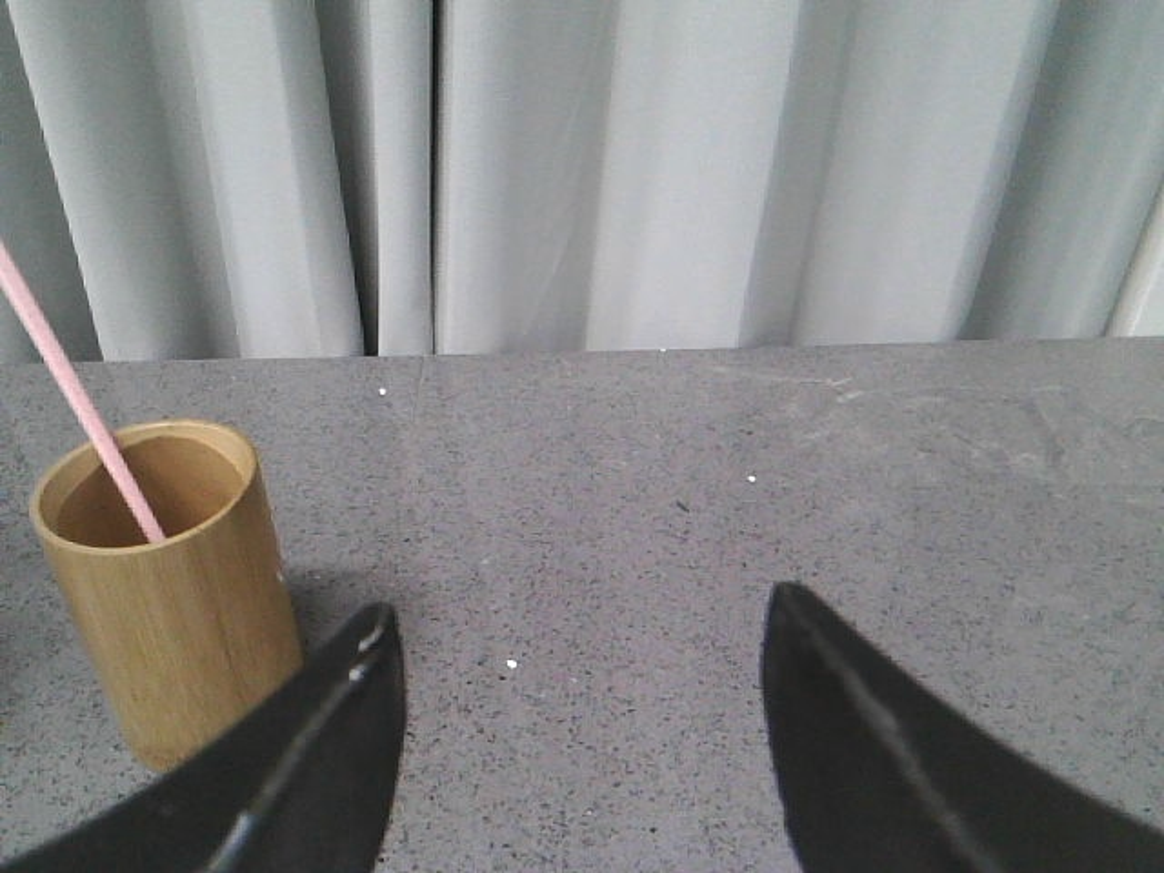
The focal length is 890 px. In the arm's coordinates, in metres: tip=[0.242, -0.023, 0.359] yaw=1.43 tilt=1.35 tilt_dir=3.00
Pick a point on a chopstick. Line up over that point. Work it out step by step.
Chopstick: at (80, 410)
Where the gripper would land: below the image
Error right in the image ≈ -0.200 m
Error up in the image ≈ 0.215 m
Image right, in the arm's axes = (cos(yaw), sin(yaw)) = (cos(1.43), sin(1.43)) = (0.140, 0.990)
Image up, in the arm's axes = (-sin(yaw), cos(yaw)) = (-0.990, 0.140)
Move = error right * image right + error up * image up = -0.200 * (0.140, 0.990) + 0.215 * (-0.990, 0.140) = (-0.241, -0.168) m
Target = tip + move = (0.242, -0.023) + (-0.241, -0.168) = (0.001, -0.191) m
Length of the move = sqrt((-0.241)^2 + (-0.168)^2) = 0.294 m
Lined up before the move (within 0.02 m)? 0.294 >= 0.02, so no
